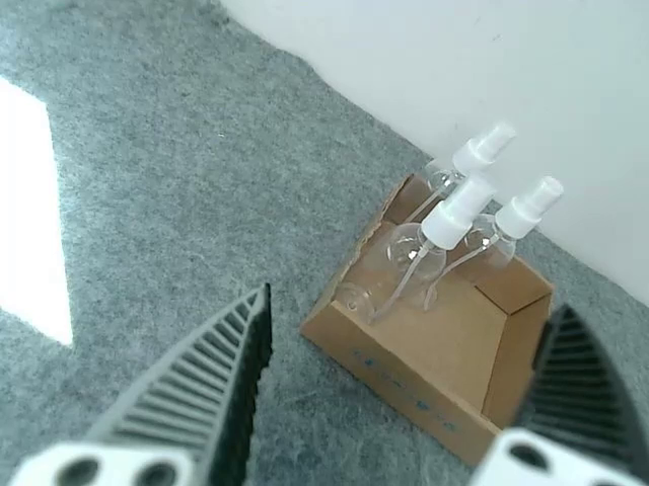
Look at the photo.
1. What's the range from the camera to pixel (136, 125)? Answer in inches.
14.0 inches
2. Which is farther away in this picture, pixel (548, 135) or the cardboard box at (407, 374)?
pixel (548, 135)
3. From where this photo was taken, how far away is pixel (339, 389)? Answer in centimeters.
32.2 centimeters
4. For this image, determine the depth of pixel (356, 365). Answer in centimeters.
32.1 centimeters
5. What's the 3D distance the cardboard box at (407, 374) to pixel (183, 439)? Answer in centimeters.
23.8 centimeters
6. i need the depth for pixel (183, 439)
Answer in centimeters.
8.0 centimeters
